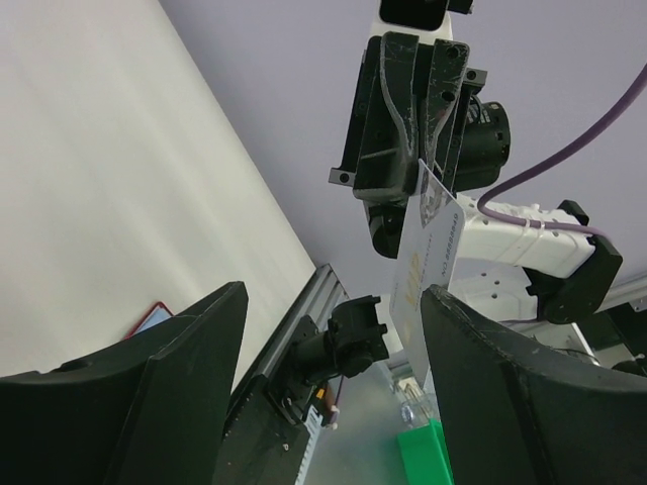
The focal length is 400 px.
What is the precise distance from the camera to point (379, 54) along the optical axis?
24.2 centimetres

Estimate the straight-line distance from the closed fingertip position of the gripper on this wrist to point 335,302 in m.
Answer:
0.670

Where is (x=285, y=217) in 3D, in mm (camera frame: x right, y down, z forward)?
(-87, -51, 796)

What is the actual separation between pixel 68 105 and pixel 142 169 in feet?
0.324

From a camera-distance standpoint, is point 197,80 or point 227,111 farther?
point 227,111

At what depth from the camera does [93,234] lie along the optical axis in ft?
1.253

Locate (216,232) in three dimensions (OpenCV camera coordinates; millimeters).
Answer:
(-160, -15, 564)

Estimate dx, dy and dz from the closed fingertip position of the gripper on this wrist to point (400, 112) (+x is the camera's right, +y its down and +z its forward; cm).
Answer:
(3.7, -8.7, 5.6)

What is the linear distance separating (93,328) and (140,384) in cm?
32.1

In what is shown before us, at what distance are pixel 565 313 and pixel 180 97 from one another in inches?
25.08

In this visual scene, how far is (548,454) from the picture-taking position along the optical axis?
2.46 inches

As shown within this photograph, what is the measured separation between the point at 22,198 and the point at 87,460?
0.362m

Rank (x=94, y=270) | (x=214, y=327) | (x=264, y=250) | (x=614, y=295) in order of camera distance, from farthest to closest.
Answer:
(x=614, y=295)
(x=264, y=250)
(x=94, y=270)
(x=214, y=327)

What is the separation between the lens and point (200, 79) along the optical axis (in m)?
0.735

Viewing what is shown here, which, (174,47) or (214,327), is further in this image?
(174,47)

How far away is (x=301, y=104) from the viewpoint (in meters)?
0.764

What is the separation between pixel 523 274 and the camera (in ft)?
1.572

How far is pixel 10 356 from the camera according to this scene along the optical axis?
277mm

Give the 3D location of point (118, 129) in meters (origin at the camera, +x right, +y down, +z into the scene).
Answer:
(-0.256, -0.138, 0.478)

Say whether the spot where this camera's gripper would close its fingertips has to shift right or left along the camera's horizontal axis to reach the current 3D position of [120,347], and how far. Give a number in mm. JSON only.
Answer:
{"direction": "left", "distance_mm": 47}

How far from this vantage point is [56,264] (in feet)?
1.100

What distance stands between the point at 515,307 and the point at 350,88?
489mm

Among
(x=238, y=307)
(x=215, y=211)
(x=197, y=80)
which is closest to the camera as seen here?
(x=238, y=307)

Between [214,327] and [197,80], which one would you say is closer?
[214,327]

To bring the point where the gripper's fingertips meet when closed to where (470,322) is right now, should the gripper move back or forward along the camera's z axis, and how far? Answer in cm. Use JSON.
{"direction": "back", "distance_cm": 4.7}

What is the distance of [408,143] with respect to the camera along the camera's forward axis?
0.606ft

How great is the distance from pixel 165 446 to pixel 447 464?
2.573ft
